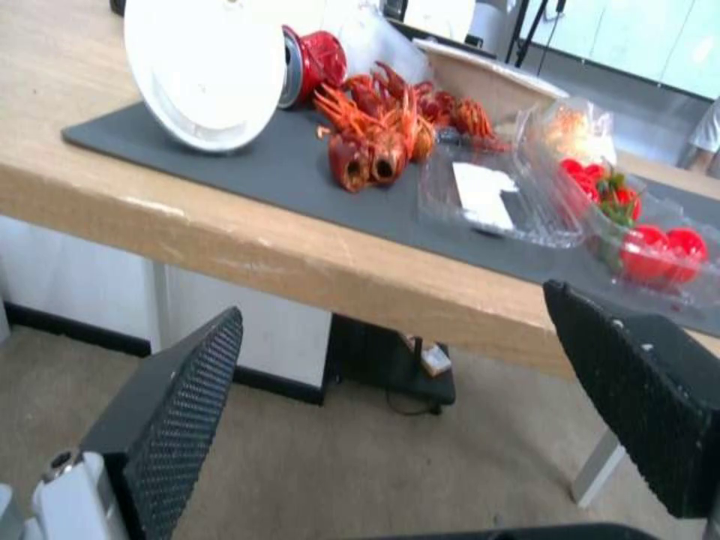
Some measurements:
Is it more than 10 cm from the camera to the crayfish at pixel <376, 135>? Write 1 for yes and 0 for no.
1
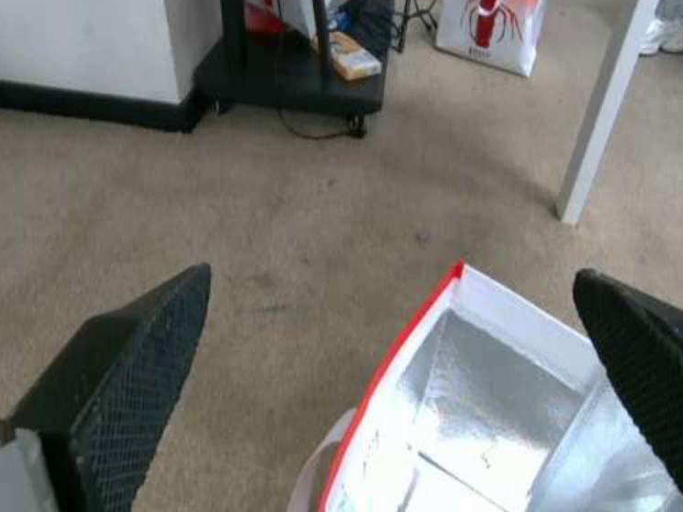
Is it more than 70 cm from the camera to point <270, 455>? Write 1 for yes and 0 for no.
0
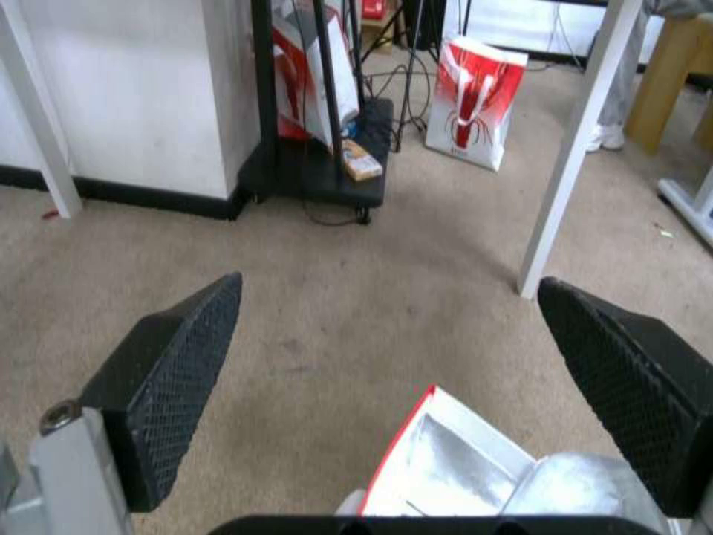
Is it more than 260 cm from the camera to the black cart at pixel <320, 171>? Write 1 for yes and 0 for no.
0
